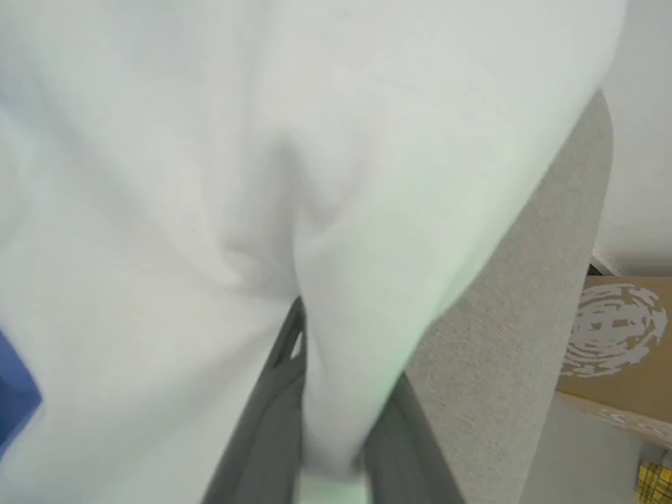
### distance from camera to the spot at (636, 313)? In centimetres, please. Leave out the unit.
71.7

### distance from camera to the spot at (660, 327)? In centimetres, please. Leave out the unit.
67.5

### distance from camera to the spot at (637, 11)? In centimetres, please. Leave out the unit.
37.9

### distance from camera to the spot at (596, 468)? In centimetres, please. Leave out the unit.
93.0

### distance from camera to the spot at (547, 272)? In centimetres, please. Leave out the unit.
28.0

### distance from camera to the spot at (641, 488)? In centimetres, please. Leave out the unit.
104.9

